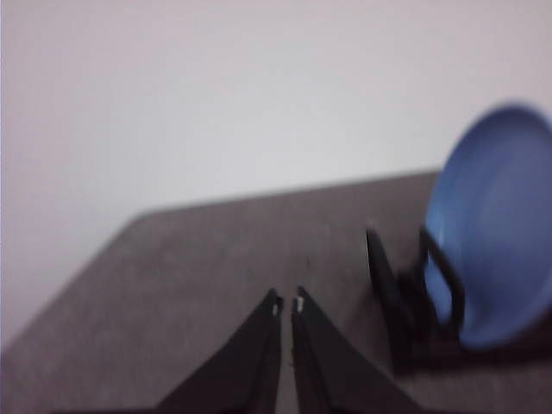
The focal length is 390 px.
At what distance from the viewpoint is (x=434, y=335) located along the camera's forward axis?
0.32 metres

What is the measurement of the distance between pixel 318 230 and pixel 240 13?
0.38 m

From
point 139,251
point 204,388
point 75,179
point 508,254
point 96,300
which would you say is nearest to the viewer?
point 204,388

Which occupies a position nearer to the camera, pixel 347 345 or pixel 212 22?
pixel 347 345

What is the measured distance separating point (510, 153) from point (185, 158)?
0.56m

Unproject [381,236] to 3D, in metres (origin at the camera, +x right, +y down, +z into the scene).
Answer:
(0.129, 0.042, 0.535)

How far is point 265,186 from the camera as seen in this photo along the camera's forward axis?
762 mm

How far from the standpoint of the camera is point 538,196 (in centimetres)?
28.9

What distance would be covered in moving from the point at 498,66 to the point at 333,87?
276 mm

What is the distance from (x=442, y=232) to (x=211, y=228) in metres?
0.39

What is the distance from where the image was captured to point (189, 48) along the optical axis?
67.5cm

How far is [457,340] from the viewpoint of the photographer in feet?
1.01

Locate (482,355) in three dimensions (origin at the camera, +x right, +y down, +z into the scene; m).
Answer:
(0.152, 0.116, 0.307)

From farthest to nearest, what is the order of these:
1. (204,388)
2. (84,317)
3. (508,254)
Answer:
1. (84,317)
2. (508,254)
3. (204,388)

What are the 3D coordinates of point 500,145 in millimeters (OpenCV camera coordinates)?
(185, -53, 342)

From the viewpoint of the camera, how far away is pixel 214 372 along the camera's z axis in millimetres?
78

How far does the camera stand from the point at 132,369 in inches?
15.19

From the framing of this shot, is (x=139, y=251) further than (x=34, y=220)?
No

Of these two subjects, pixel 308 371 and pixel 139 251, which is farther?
pixel 139 251

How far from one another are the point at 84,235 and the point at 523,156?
0.77m

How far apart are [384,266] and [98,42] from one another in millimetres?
624

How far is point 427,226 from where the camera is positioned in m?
0.41

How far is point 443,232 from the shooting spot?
405 mm
